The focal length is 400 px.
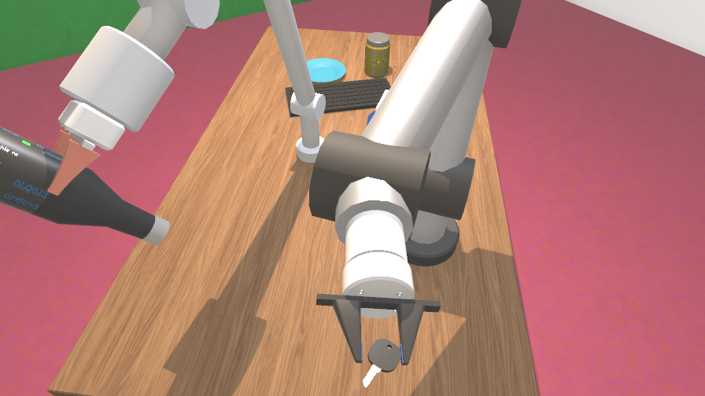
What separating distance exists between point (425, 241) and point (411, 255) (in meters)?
0.037

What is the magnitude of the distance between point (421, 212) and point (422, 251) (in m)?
0.087

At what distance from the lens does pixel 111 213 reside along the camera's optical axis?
40.3 centimetres

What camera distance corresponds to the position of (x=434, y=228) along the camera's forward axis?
0.722 m

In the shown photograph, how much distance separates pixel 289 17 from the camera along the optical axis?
663 millimetres

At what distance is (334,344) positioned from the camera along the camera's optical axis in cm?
65.6

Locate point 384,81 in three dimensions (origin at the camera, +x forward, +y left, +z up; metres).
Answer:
(1.182, -0.093, 0.342)

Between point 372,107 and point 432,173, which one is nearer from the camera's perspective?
point 432,173

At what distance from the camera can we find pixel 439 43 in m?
0.506

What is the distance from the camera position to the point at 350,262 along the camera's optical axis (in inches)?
14.29

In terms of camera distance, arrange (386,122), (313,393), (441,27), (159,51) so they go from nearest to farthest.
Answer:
(159,51), (386,122), (441,27), (313,393)

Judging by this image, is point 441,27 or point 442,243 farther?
point 442,243

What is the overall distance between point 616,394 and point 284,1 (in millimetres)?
1490

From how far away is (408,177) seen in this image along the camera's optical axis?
1.364 feet

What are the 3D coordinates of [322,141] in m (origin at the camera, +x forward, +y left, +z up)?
(0.959, 0.072, 0.136)

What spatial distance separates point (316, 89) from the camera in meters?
1.147

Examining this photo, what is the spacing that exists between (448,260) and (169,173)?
63.99 inches
